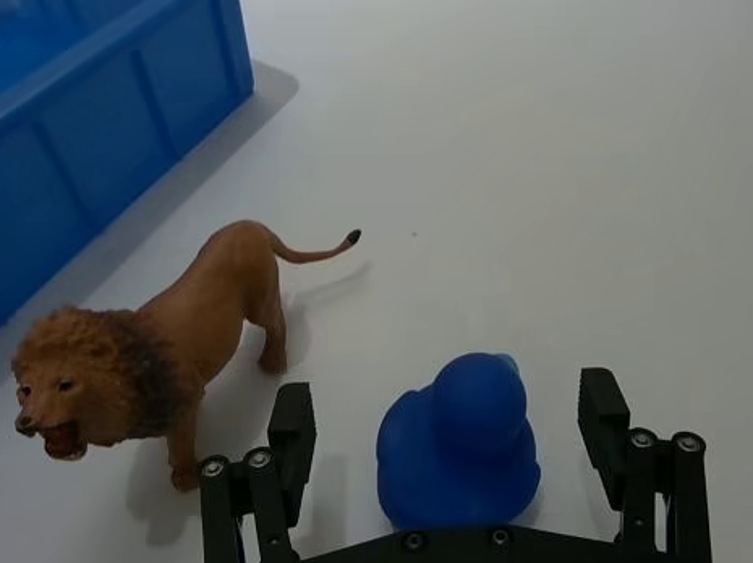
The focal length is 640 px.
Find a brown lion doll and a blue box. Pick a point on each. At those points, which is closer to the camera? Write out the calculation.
Brown lion doll: at (109, 377), depth: about 14.3 cm
Blue box: at (44, 143), depth: about 21.0 cm
Compare the depths: 14.3 < 21.0
Answer: brown lion doll
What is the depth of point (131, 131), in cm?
24.6
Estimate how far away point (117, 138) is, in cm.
24.0
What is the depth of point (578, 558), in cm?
10.6
